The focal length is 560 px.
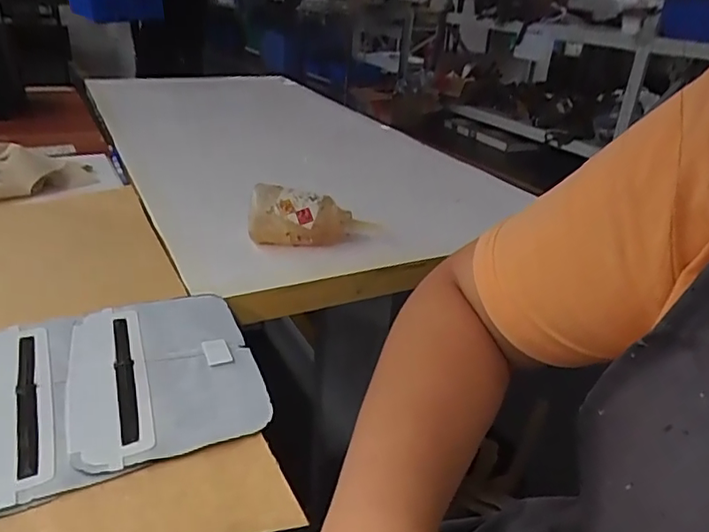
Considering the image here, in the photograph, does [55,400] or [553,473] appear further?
[553,473]

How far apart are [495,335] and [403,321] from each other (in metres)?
0.056

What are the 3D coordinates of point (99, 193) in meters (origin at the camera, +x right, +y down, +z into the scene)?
(-0.335, -0.095, 0.734)

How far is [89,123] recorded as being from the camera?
1031 mm

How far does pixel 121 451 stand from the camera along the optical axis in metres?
0.351

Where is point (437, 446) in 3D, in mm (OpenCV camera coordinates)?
(41, 90, 279)

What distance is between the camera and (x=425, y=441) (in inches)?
10.83

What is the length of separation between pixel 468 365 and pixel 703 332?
123 mm

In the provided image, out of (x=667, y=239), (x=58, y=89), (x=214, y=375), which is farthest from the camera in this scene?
(x=58, y=89)

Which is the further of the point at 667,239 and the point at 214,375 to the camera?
the point at 214,375

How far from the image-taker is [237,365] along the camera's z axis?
1.426ft

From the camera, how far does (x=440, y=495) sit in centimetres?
26.8

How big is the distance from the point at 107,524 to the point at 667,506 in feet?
0.922

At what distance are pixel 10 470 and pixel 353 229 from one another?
0.398 metres

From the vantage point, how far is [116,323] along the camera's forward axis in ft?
1.559

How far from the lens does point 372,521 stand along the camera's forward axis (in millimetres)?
239

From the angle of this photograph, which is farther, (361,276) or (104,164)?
(104,164)

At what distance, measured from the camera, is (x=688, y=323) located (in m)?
0.212

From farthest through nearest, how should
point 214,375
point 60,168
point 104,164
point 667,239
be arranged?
point 104,164, point 60,168, point 214,375, point 667,239

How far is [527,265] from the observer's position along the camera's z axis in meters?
0.289

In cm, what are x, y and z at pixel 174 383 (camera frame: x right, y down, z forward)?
(-13.3, 8.6, 41.3)

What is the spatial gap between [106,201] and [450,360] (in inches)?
23.14

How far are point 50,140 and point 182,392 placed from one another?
0.805 m
